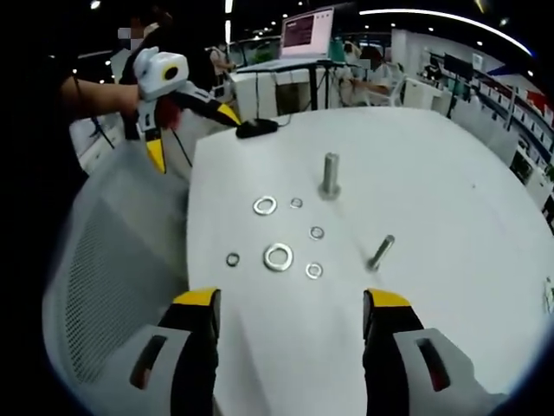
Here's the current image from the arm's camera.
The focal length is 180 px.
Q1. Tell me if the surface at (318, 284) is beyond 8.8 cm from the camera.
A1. yes

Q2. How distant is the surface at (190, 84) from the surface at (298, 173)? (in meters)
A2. 0.247 m

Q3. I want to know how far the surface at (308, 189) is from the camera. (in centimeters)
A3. 28.0 cm

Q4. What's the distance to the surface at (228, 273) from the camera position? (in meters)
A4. 0.199 m

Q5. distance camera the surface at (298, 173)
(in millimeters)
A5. 308 mm

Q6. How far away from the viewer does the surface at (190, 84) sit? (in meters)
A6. 0.222 m

